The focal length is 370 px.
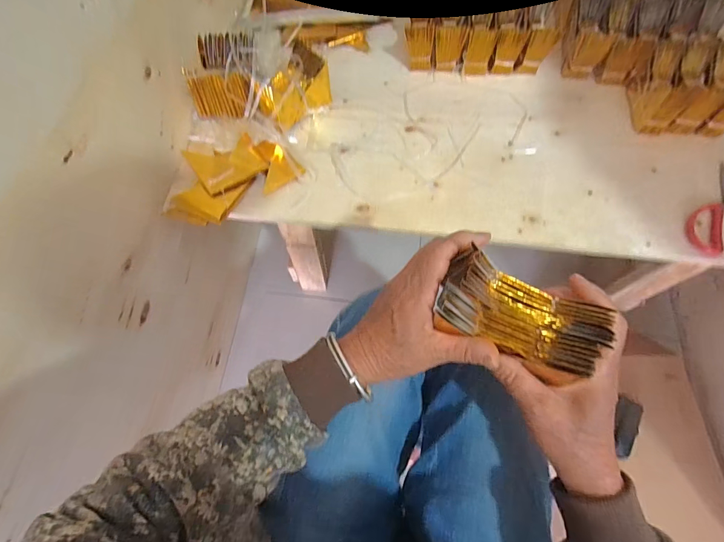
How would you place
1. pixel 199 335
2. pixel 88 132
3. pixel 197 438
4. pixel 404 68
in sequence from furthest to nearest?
pixel 199 335, pixel 404 68, pixel 88 132, pixel 197 438

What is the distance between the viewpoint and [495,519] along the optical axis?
33.2 centimetres

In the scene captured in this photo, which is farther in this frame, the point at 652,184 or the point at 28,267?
the point at 652,184

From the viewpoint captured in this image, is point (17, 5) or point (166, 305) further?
point (166, 305)

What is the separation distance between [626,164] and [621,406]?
0.439 meters

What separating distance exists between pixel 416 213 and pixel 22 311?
17.07 inches

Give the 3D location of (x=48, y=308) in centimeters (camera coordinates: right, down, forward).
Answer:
(-30.6, 3.7, 35.8)

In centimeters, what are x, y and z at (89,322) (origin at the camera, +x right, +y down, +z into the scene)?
(-30.8, 5.9, 41.7)

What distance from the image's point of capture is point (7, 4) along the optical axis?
0.925ft

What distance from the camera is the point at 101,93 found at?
15.34 inches

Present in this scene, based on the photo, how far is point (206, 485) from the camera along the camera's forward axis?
0.245 meters

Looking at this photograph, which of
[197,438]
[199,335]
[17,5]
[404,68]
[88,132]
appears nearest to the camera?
[197,438]

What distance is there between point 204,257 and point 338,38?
1.503 ft

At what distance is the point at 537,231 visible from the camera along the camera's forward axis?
0.489m

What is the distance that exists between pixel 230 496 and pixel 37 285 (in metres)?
0.270

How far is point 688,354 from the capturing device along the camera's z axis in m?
0.808

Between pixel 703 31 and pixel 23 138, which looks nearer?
pixel 23 138

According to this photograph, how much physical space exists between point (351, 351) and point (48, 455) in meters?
0.361

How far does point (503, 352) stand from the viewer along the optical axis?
27.6 cm

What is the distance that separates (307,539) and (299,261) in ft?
1.622

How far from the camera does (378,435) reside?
0.373m

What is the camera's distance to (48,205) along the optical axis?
344mm

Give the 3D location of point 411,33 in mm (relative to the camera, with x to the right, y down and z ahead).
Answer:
(77, -367, 567)
